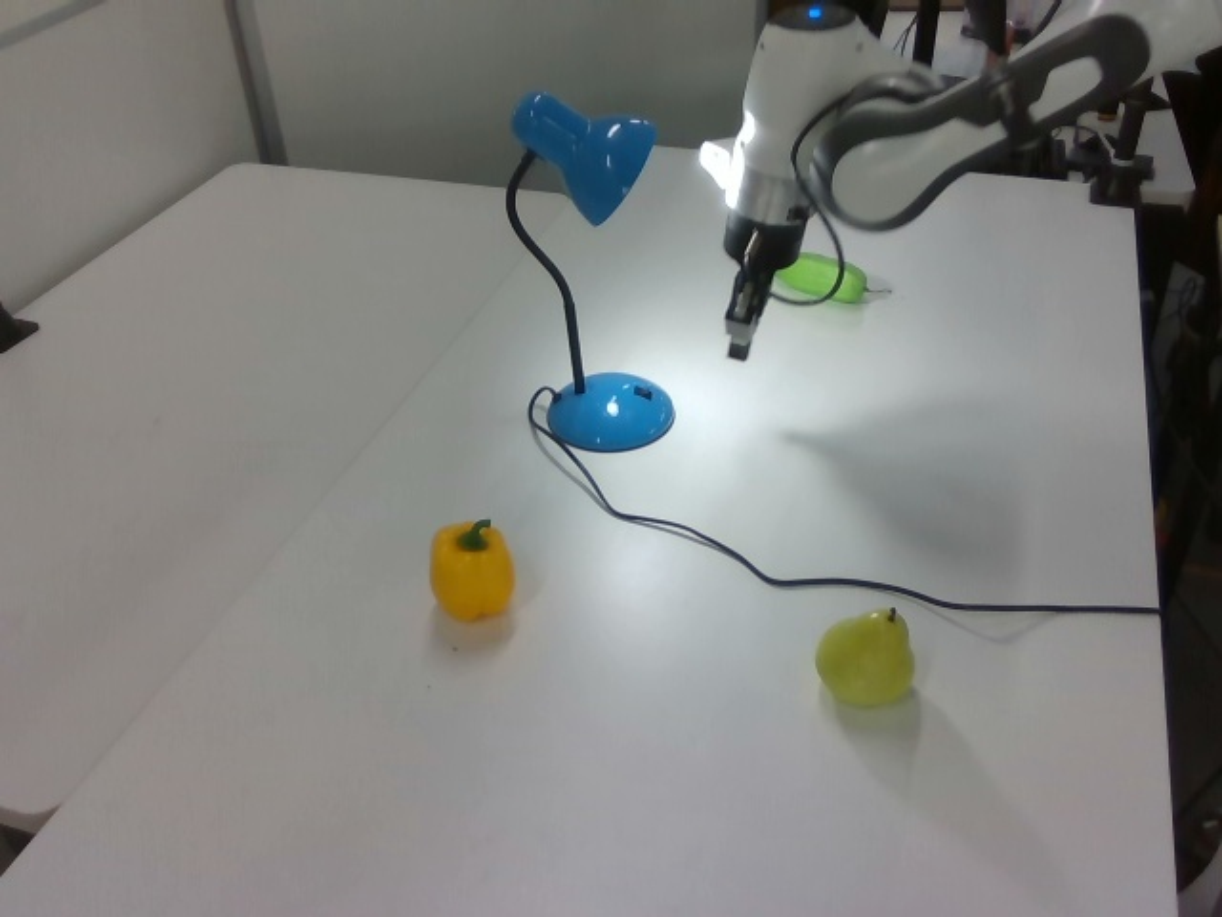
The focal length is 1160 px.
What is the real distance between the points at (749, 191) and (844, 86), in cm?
12.3
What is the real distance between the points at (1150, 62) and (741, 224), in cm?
36.4
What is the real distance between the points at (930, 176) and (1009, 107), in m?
0.074
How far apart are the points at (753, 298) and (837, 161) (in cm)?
22.0
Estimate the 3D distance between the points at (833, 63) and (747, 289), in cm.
23.1
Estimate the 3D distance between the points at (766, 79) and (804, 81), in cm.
3.4
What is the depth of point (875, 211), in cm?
92.7
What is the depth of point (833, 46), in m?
0.955
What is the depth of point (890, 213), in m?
0.927
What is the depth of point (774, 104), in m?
0.989
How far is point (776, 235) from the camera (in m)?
1.076
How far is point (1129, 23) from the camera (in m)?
0.832
